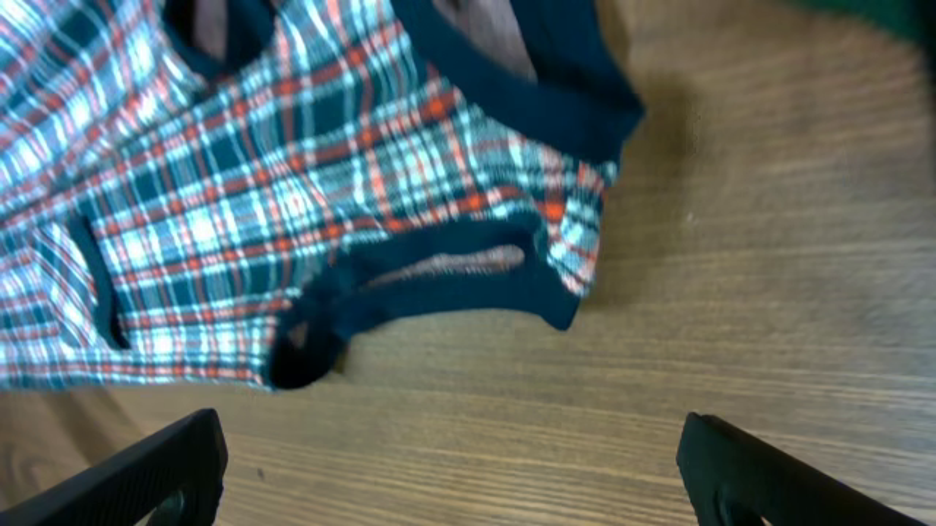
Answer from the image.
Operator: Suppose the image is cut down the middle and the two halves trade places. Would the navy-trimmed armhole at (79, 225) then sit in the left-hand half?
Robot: no
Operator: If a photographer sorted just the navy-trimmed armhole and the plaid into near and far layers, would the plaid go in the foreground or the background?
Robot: the foreground
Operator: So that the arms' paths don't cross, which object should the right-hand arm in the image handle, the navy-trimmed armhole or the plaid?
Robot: the plaid
